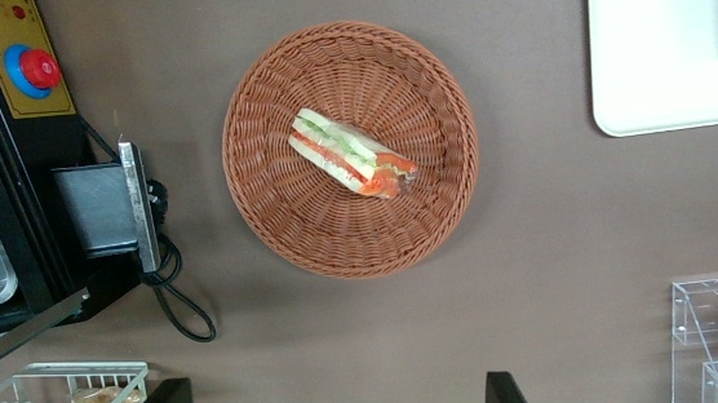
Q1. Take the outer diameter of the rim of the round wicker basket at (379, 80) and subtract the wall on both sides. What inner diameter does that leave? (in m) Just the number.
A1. 0.275

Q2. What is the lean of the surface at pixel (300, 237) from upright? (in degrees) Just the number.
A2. 36

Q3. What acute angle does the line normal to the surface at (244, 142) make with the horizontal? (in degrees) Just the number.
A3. 29

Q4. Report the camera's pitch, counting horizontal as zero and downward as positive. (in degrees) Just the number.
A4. 74

